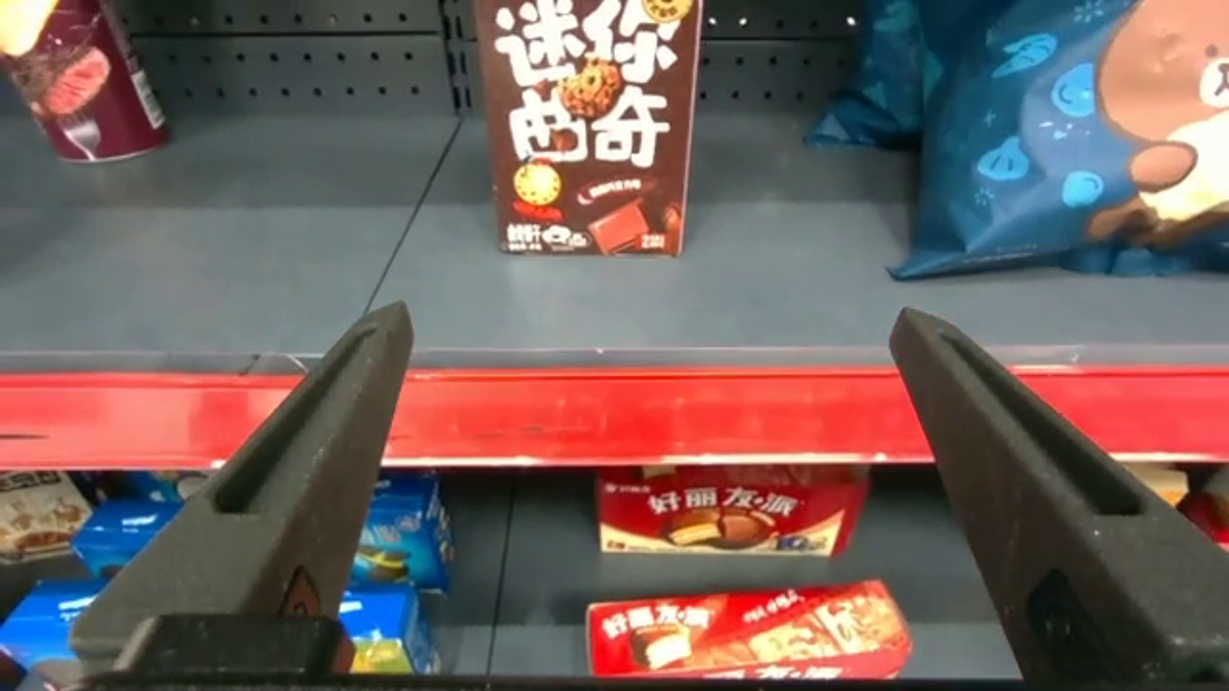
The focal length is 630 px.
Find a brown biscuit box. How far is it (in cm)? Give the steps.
Position in the image: (586, 58)
Opposite edges: (490, 127), (690, 127)
Size in the image = 690 - 490 = 200 px
Physical size ≈ 8.7 cm
Depth = focal length × physical size / size in the image = 630 × 8.7 / 200 = 27.4 cm
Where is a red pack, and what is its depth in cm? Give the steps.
Position in the image: (799, 632)
Opposite edges: (588, 630), (905, 630)
Size in the image = 905 - 588 = 317 px
Physical size ≈ 24.4 cm
Depth = focal length × physical size / size in the image = 630 × 24.4 / 317 = 48.5 cm
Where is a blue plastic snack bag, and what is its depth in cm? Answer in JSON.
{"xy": [1078, 154], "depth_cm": 25.7}
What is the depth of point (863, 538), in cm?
68.5
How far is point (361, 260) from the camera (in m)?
0.312
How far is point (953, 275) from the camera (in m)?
0.297
